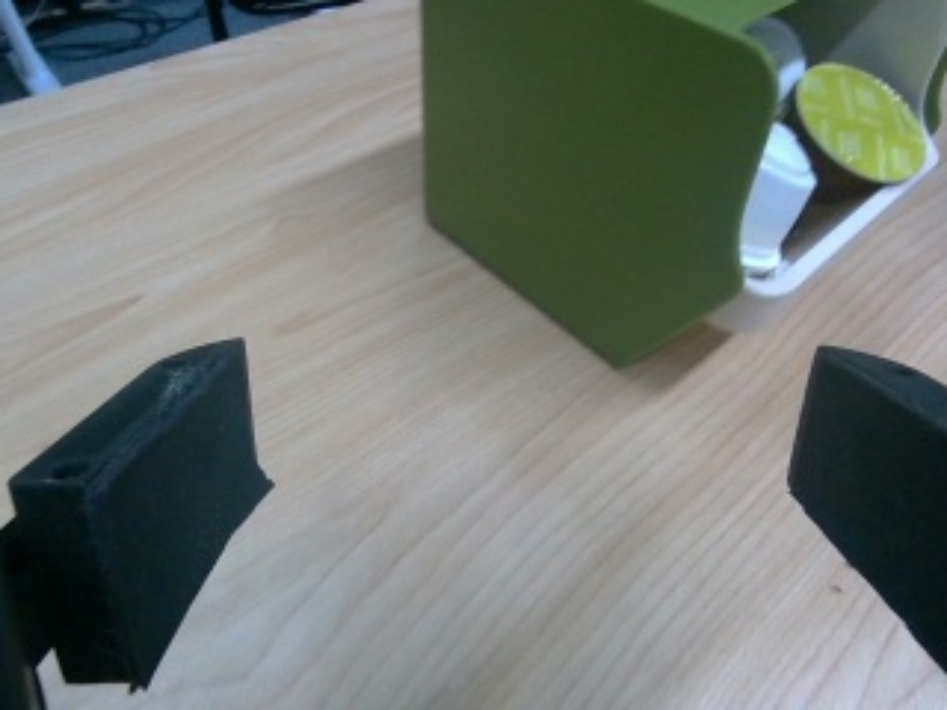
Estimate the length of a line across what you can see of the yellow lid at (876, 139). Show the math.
Actual size ~ 5.3 cm
Opposite edges: (809, 72), (914, 177)
Size in the image = sqrt((914 - 809)**2 + (177 - 72)**2) = 148 px
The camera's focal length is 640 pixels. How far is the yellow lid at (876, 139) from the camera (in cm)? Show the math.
Depth = focal length * actual size / size in the image = 640 * 5.3 / 148 = 22.9 cm
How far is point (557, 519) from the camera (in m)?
0.21
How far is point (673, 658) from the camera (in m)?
0.18
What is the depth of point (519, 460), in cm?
22.4
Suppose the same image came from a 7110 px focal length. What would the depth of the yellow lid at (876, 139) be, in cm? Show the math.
Depth = focal length * actual size / size in the image = 7110 * 5.3 / 148 = 254.6 cm
